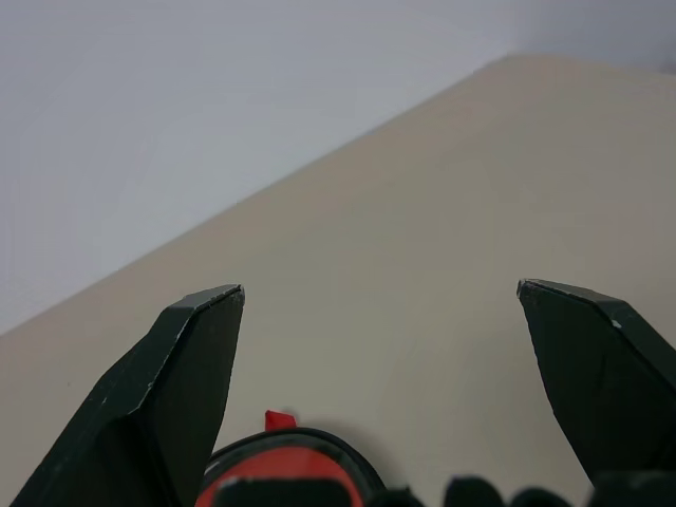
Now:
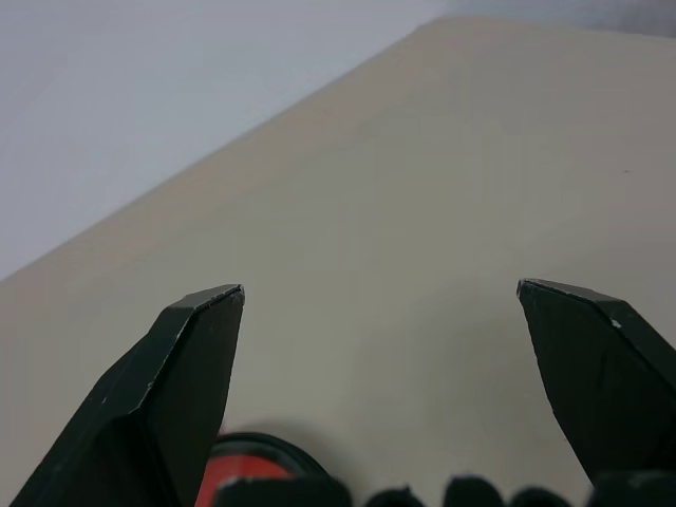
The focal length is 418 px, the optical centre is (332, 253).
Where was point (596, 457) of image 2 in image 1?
on the gripper
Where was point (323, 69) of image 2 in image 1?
[384, 97]
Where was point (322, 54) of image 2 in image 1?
[384, 83]
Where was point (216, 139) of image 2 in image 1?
[278, 162]
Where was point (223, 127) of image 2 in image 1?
[285, 150]
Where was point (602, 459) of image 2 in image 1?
on the gripper
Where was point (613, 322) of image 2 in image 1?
on the gripper
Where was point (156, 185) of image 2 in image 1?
[220, 202]
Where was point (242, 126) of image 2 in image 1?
[303, 150]
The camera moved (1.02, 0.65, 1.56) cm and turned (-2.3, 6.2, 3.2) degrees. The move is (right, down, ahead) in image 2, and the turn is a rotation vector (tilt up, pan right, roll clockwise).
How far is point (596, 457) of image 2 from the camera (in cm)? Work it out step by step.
Match in image 1: it moves with the camera, so can't triangulate
Estimated depth ~ 7.4 cm
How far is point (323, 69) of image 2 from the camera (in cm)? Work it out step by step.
Match in image 1: (384, 97)
Lens distortion: small
Without the rotation = (384, 97) rotated by (2.3, -6.2, -3.2) degrees = (330, 77)
Disparity in y = 77 - 69 = 8 px, too small to triangulate
Estimated depth ~ 60.4 cm
